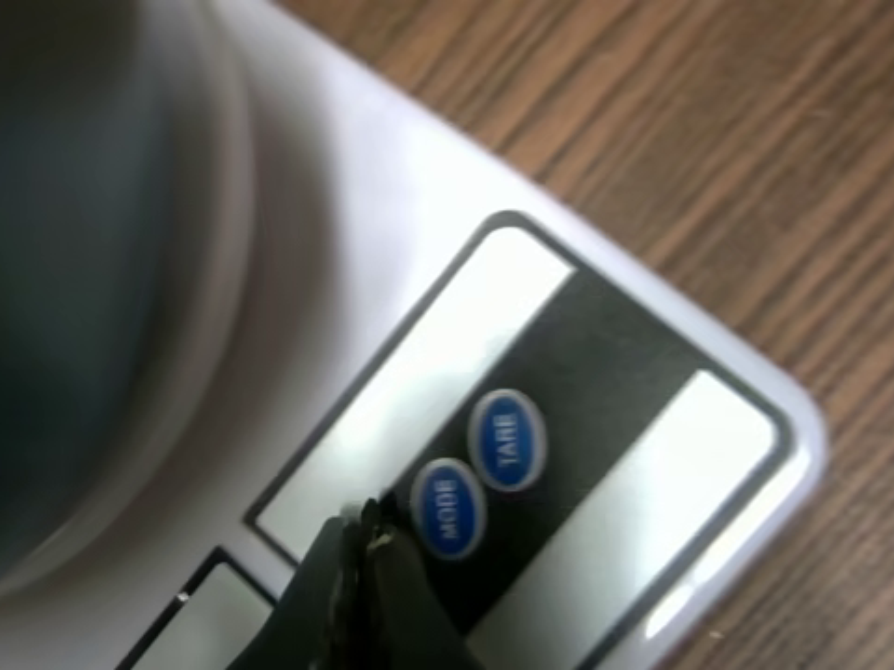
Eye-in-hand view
Before I do anything, I need to know how wide the TARE button near <509, 447> is. Reply in plain English.
Approximately 1.1 centimeters.
depth from camera for the scale
Reply in plain English.
It's roughly 9.7 centimeters from the lens.
